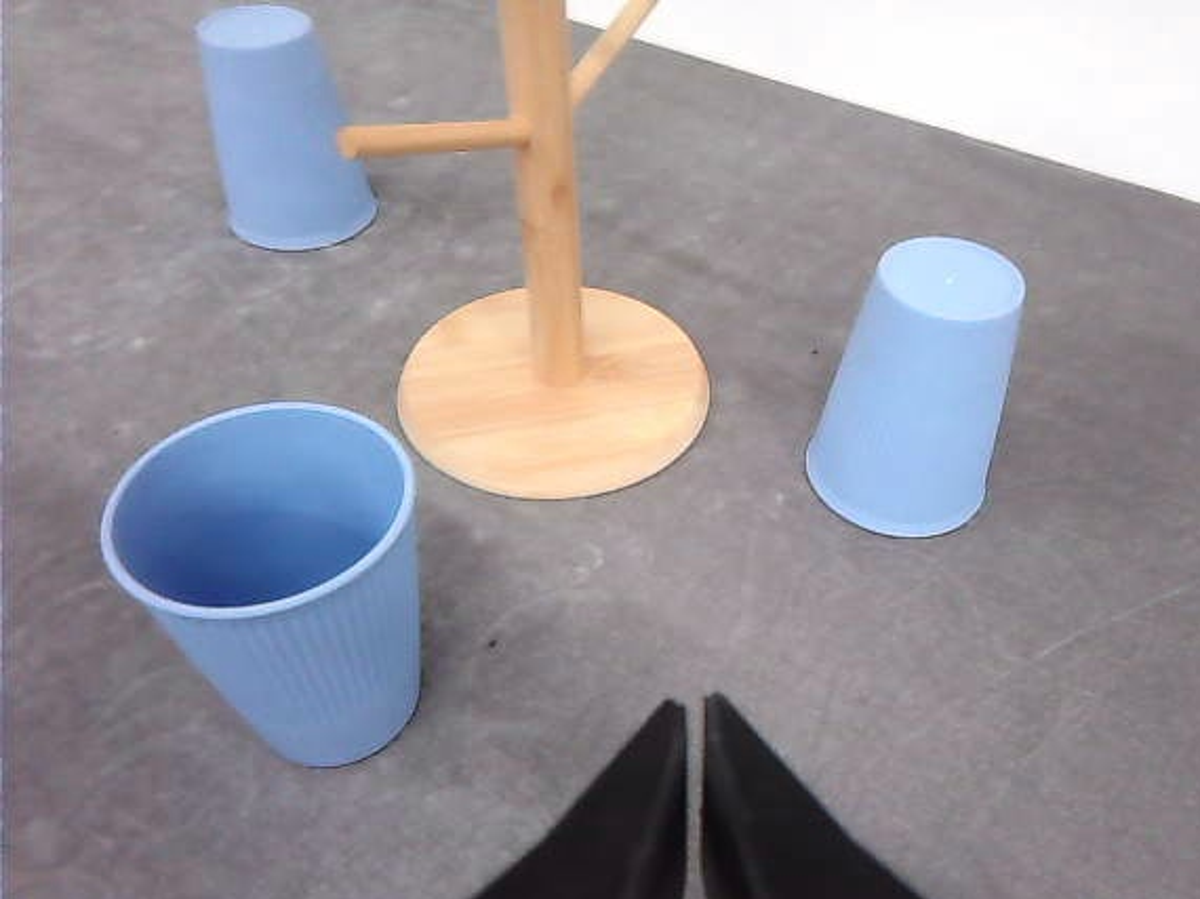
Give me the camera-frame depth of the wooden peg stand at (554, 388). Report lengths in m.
Roughly 0.455 meters.

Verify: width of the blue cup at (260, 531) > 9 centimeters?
Yes.

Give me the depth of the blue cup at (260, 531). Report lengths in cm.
Roughly 32.6 centimeters.

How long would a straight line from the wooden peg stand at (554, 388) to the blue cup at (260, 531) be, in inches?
Roughly 6.5 inches.

